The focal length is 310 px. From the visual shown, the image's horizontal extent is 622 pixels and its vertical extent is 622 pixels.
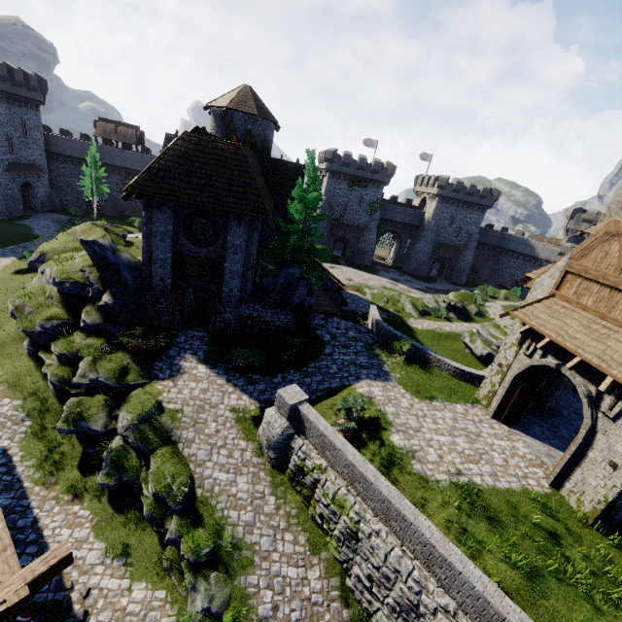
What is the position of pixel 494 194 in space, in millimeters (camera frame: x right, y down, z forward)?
(32085, -20341, 54469)

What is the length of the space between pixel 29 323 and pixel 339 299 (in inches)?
779

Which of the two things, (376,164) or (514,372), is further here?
(376,164)

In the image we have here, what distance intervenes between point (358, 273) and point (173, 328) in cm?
3528

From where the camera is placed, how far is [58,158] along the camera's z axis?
4888cm

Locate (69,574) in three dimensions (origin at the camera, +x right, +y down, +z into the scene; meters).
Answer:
(-7.55, 8.25, 9.72)

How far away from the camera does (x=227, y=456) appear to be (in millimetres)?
12844

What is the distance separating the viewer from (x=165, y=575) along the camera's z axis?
1016cm

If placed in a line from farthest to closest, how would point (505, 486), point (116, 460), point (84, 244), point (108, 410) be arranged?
point (84, 244) → point (108, 410) → point (116, 460) → point (505, 486)

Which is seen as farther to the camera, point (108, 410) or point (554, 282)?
point (108, 410)

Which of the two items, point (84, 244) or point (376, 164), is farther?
point (376, 164)

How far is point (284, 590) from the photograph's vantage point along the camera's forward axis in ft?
32.8

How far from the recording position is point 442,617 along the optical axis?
27.0 ft

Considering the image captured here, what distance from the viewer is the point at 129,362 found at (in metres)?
15.2

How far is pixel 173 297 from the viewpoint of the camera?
1755 cm

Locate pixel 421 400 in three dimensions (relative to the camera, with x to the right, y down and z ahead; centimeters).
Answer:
(515, 420, 1452)

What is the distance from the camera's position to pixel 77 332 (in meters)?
16.0

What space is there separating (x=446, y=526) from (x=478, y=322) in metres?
25.3

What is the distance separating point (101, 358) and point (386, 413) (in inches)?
527

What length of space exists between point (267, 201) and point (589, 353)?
1692cm

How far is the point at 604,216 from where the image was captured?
3388 cm

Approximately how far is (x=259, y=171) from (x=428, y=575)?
23.3 meters

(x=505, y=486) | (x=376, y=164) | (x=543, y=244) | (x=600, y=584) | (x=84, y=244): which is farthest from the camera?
(x=543, y=244)
